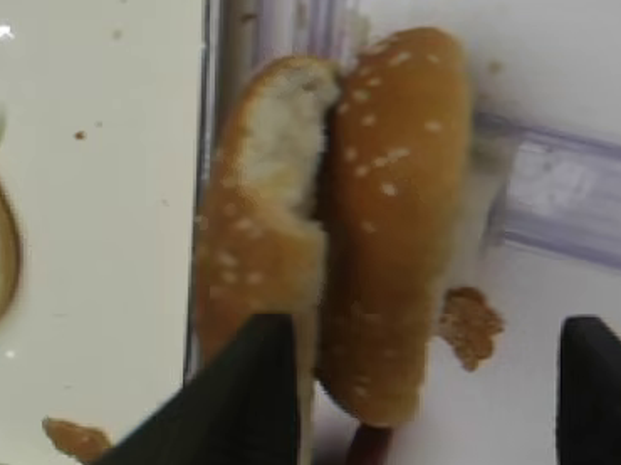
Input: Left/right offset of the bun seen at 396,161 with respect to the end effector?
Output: left: 0.5 centimeters
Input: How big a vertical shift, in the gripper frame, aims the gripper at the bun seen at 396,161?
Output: up: 2.1 centimeters
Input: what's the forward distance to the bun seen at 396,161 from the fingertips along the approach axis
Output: 3.3 centimeters
